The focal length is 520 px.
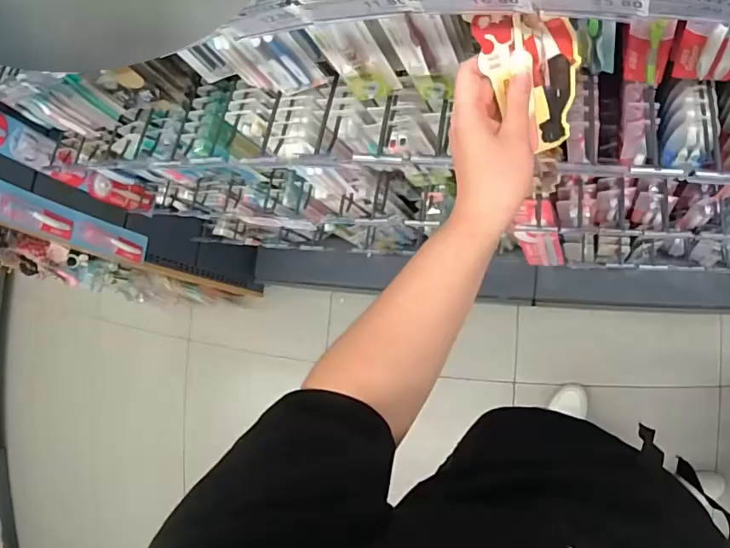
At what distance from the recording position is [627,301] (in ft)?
4.344

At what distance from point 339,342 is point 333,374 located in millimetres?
27

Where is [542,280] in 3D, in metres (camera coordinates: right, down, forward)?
(0.479, 0.021, 1.355)

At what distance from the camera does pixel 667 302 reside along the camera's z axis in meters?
1.278

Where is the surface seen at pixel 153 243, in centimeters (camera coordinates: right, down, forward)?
(-58.4, -6.5, 133.5)

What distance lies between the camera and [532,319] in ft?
4.848

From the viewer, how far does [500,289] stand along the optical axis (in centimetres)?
138.2

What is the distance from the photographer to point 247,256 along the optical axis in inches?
65.23

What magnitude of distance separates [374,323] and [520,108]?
0.700 ft

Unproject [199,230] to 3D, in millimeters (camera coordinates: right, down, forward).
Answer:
(-480, -109, 1436)

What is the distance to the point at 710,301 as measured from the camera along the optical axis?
1220 mm

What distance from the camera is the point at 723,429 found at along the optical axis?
1.202 metres

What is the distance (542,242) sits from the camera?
958 millimetres

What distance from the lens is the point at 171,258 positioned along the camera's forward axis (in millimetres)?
1420
